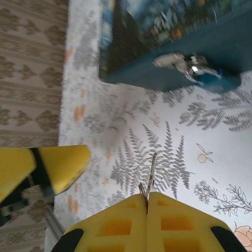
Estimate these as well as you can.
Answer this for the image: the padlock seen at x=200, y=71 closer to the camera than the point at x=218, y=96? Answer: yes
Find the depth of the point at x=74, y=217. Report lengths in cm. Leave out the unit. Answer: 44
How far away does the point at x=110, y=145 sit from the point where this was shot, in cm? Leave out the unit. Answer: 32
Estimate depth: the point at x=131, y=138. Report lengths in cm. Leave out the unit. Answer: 27
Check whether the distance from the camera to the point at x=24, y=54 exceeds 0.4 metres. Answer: yes
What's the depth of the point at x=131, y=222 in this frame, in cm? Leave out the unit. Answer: 7
